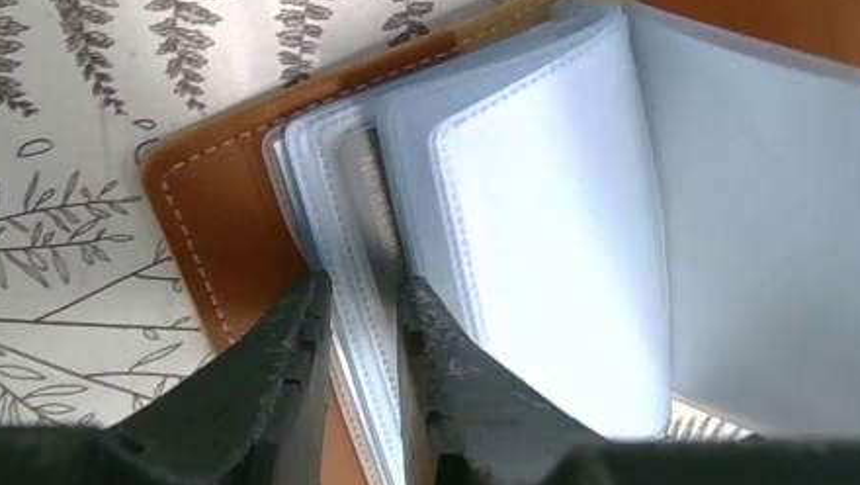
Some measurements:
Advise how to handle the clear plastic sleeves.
Turn them gently one at a time by the edge so they don't crease or tear.
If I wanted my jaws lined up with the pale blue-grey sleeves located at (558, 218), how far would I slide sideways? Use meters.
0.034 m right
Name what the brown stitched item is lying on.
a white surface with a plant print
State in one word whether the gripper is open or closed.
open
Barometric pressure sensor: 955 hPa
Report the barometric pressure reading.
955 hPa
